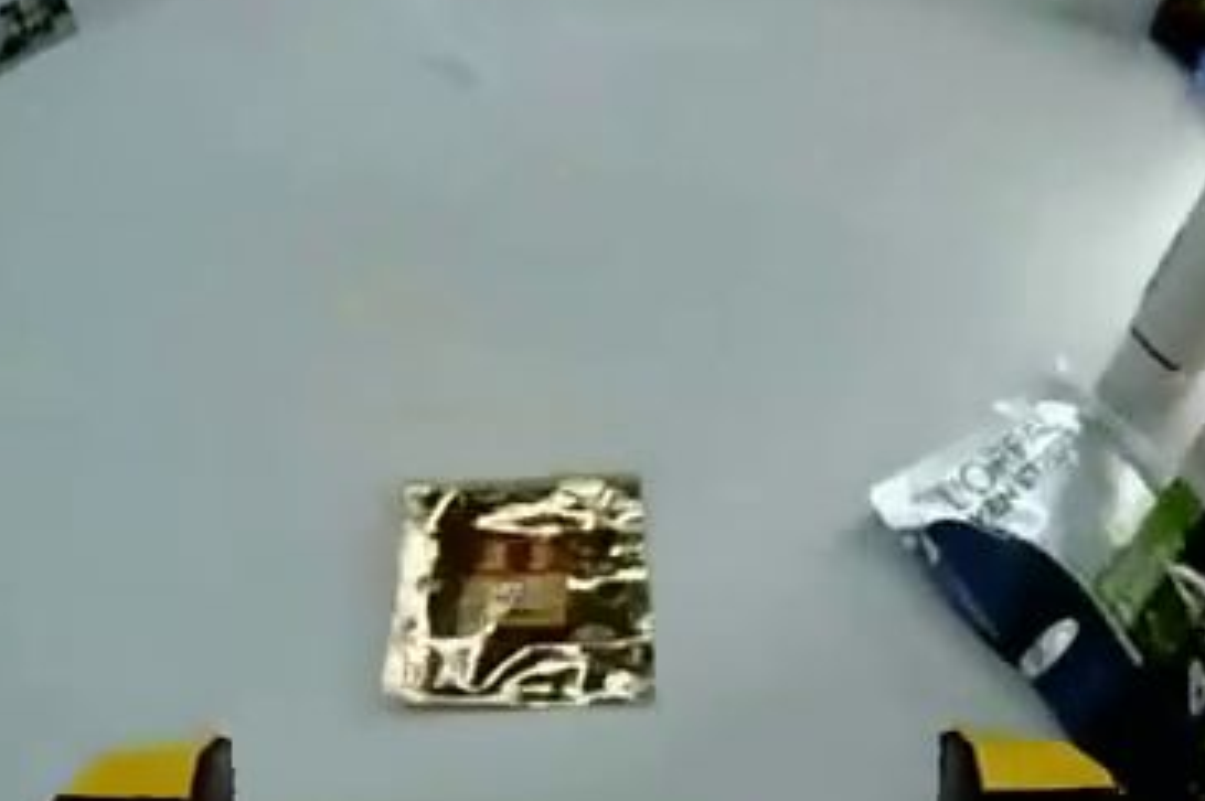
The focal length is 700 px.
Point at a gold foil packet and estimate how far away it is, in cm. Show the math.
Location: (521, 590)
Endpoints: (398, 590), (650, 590)
Apparent size = 650 - 398 = 252 px
Physical size ≈ 6.3 cm
Distance = focal length * physical size / apparent size = 700 * 6.3 / 252 = 17.5 cm
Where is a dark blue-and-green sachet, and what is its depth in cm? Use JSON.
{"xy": [1110, 623], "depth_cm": 14.8}
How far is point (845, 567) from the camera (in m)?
0.170
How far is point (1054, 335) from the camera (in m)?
0.221
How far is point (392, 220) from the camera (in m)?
0.265
